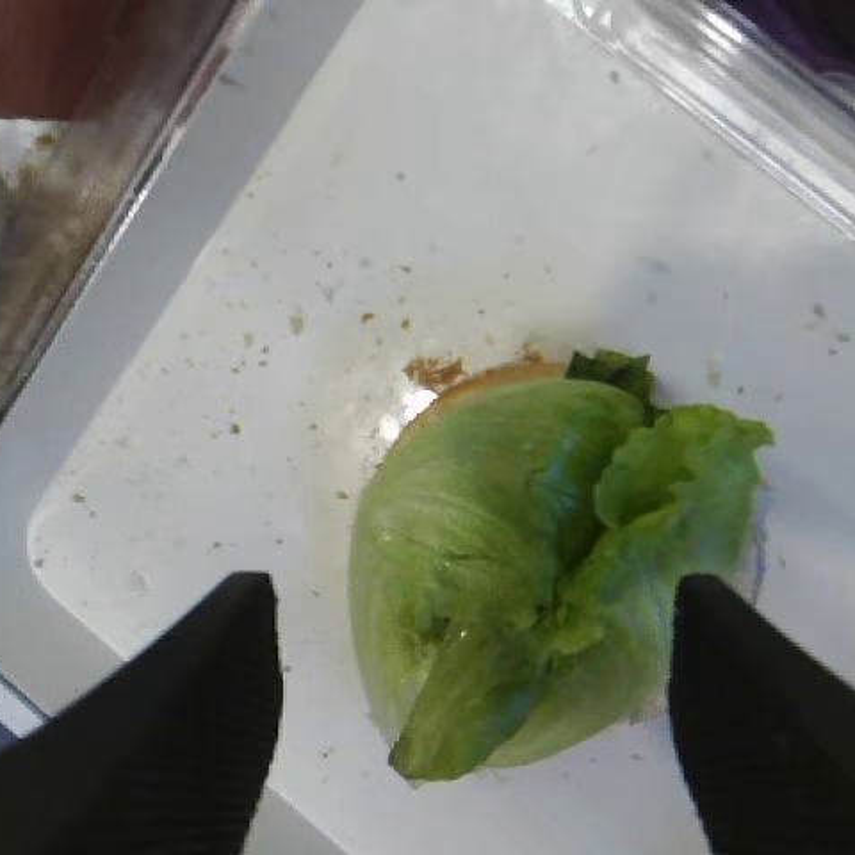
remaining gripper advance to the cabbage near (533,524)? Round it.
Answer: 2in
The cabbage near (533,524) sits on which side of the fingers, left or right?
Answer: right
